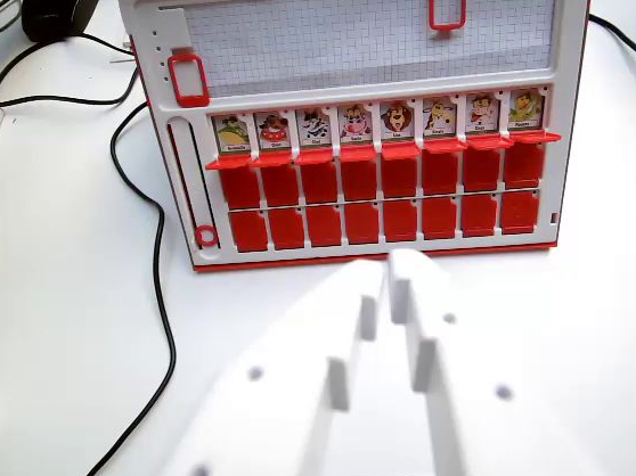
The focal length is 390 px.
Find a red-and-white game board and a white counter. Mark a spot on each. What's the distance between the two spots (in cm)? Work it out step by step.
Red-and-white game board: pixel (364, 122), depth ≈ 29.8 cm
White counter: pixel (67, 338), depth ≈ 32.9 cm
Offset across the image ≈ 30.0 cm
Depth offset = 32.9 - 29.8 = 3.1 cm
Total distance = √(offset across the image² + depth offset²) = √(30.0² + 3.1²) = 30.2 cm
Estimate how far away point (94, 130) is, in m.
0.41
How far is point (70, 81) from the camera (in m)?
0.44
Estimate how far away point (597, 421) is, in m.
0.28
